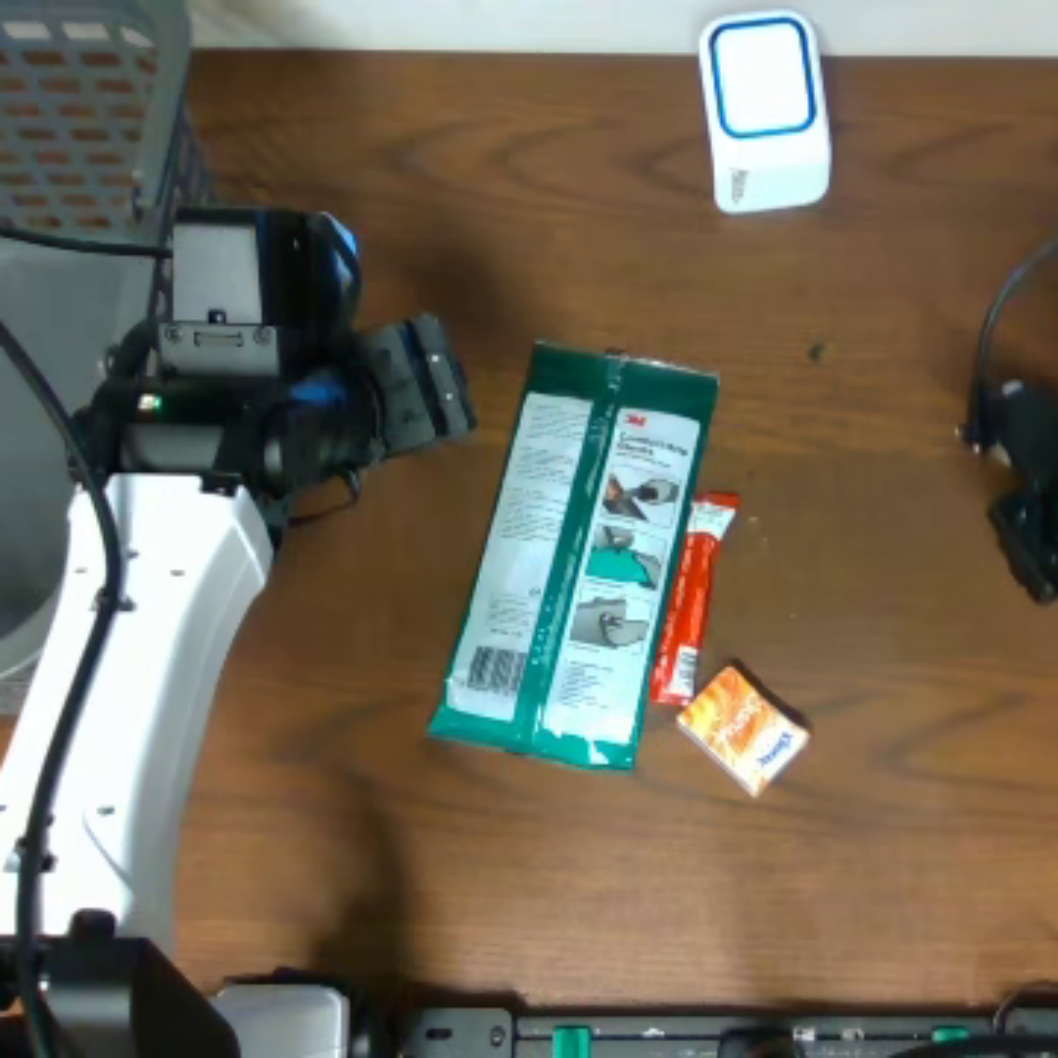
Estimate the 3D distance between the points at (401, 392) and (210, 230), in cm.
15.0
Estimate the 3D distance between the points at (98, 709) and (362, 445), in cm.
25.9
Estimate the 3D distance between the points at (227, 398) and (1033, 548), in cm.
45.9
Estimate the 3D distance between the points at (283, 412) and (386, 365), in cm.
15.1
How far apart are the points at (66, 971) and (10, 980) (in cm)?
5.5
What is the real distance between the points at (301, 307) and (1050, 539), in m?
0.44
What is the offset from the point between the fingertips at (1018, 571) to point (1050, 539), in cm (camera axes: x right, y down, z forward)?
-0.5, -2.2, -10.1
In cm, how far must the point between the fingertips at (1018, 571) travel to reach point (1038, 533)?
10.5
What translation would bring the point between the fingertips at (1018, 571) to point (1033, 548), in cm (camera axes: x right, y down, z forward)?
-1.7, -1.7, -10.6
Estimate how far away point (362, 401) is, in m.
0.68
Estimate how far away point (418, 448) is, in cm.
70.0
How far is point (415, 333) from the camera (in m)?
0.72
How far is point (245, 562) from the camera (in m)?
0.52
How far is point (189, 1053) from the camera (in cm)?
43.6
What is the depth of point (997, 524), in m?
0.79
